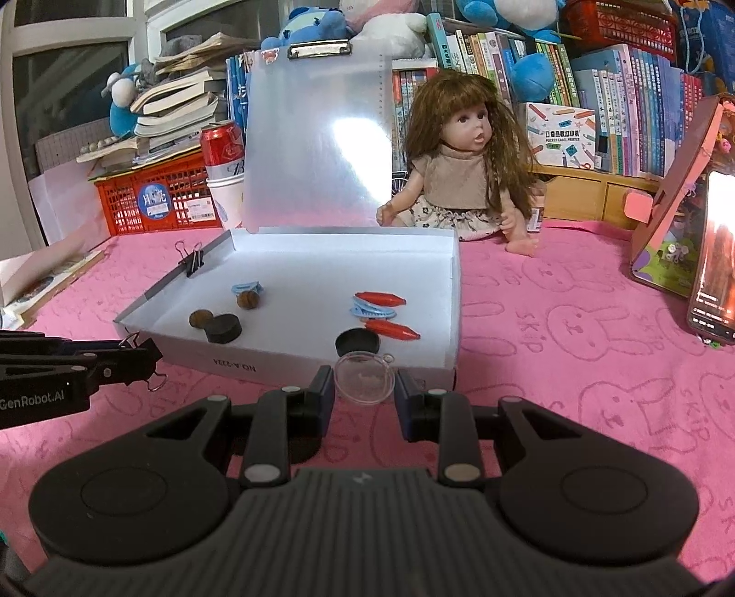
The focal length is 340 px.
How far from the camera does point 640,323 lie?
0.254 meters

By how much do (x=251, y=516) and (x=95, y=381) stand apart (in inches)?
5.32

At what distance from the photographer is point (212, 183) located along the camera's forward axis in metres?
0.474

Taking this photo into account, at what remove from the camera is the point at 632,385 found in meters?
0.196

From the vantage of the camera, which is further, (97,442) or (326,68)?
(326,68)

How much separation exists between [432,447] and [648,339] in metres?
0.233

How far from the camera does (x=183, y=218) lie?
0.591 metres

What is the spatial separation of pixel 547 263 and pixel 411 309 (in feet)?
0.637

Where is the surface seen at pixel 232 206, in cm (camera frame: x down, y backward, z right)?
(-13.4, -49.7, -20.4)

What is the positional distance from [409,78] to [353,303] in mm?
375

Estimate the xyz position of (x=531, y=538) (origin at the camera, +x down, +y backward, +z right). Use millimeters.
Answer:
(37, -37, 26)

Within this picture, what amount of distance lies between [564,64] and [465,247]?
1.238 feet

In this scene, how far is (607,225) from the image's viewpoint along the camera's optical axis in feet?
1.416

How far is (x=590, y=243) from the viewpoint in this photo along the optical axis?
0.409 metres

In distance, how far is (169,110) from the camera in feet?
1.572

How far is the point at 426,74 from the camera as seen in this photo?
0.436m

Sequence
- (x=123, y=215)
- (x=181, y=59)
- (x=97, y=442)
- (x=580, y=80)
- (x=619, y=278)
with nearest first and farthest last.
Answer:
(x=97, y=442), (x=619, y=278), (x=580, y=80), (x=181, y=59), (x=123, y=215)

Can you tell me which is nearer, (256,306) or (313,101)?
(256,306)

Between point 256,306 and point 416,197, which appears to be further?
point 416,197

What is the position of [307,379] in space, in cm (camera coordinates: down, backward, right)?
(5.8, -22.0, -3.7)

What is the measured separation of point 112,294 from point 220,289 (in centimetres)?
19.3

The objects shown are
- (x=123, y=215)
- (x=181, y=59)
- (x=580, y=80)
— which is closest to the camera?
(x=580, y=80)

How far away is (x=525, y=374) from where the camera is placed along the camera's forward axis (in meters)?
0.227
